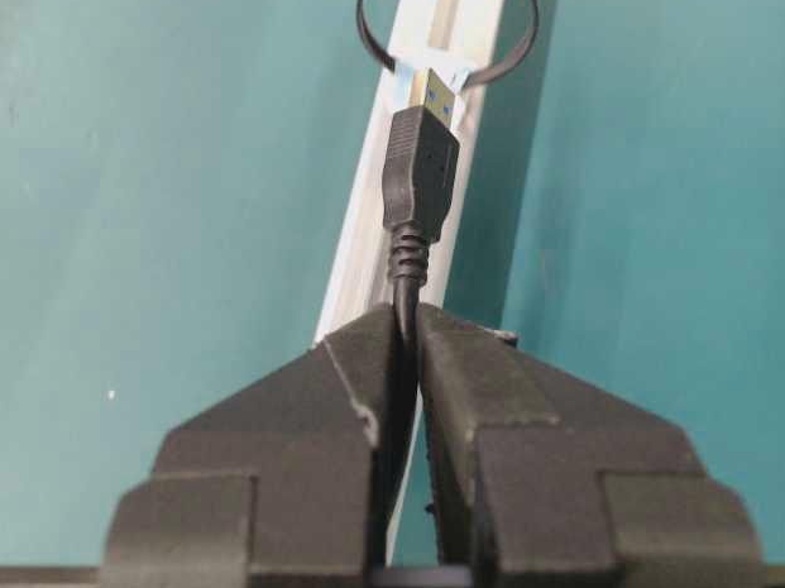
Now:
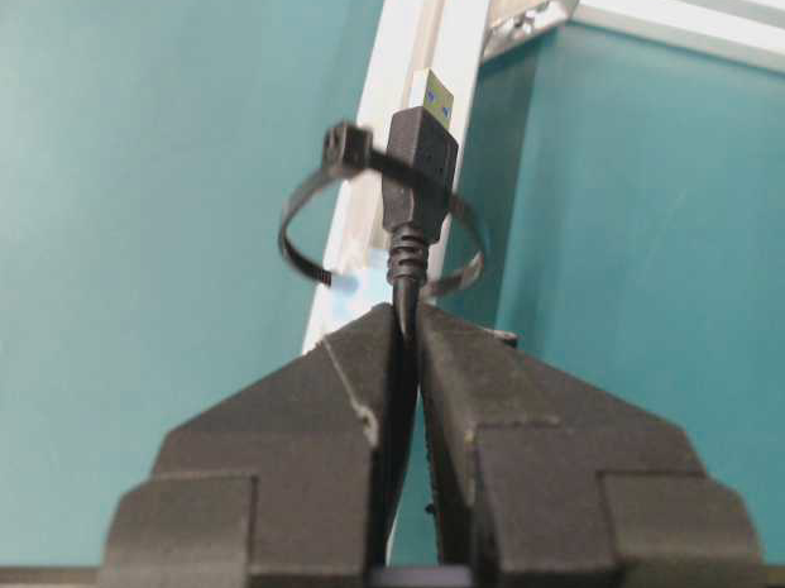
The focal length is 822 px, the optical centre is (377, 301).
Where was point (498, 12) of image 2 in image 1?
out of view
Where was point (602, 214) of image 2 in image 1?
[628, 54]
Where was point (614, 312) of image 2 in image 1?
[638, 137]
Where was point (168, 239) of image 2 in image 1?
[242, 58]
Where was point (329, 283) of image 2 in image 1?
[392, 70]
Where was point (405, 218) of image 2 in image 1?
moved
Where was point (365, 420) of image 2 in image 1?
on the gripper
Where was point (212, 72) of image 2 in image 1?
out of view
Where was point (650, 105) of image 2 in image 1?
out of view
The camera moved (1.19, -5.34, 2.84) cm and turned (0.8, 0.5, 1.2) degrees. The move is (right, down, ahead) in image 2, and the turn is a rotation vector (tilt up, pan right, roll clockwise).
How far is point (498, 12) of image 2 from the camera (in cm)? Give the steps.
Same point in image 1: out of view, so can't triangulate
Estimated depth: about 24.0 cm
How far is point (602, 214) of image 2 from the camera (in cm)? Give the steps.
Same point in image 1: (628, 54)
Lens distortion: small
With the camera's turn undone = (628, 54) rotated by (-0.8, -0.5, -1.2) degrees = (614, 62)
Disparity in y = 62 - 214 = -152 px
Pixels from centre = 62 - 301 = -239 px
Depth = (focal length * move down - pixels from centre * move ahead) / disparity = (822 * (-5.34) - (-239) * 2.84) / (-152) = (-4389.48 - (-678.76)) / (-152) = -3710.72 / (-152) = 24.4 cm
